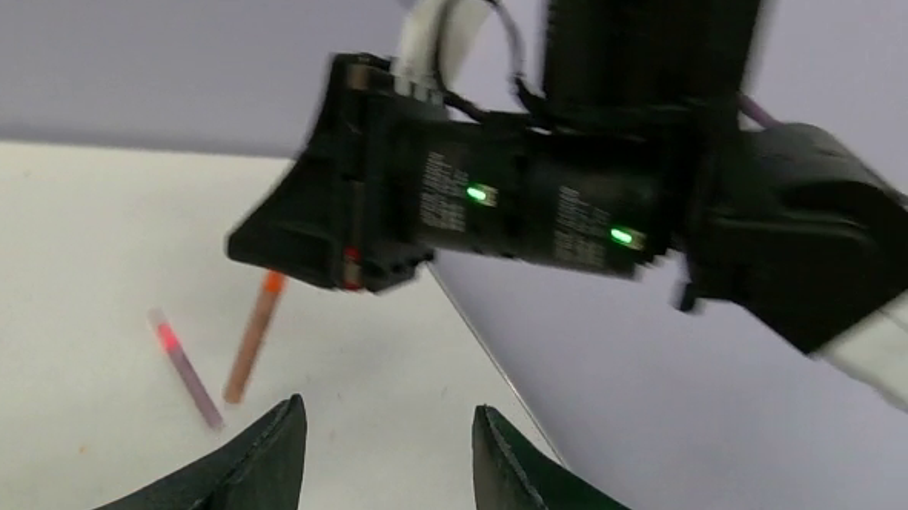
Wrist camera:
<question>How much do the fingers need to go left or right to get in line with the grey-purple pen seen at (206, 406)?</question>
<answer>Left by 6.6 in</answer>
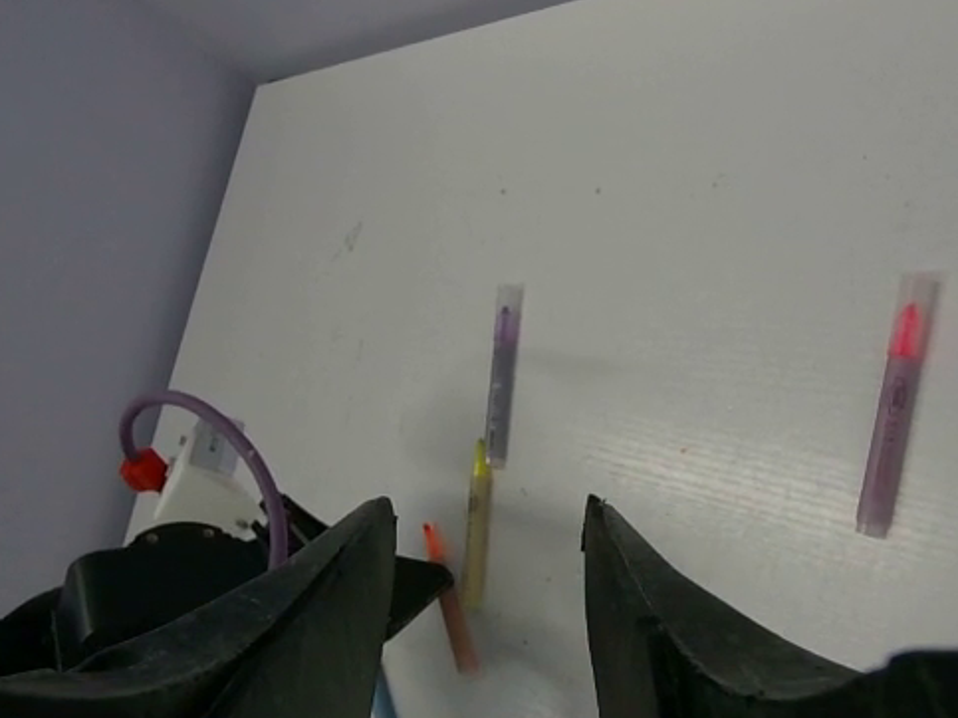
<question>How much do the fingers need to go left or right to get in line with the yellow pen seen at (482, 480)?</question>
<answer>Left by 0.6 in</answer>
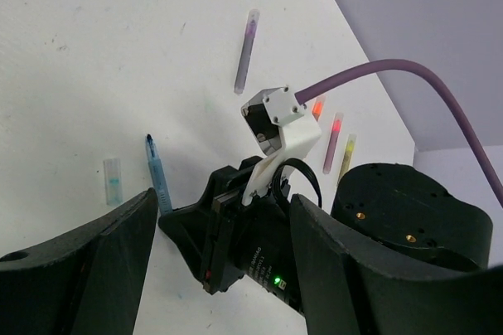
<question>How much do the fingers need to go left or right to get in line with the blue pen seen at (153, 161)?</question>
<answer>Left by 3.0 in</answer>
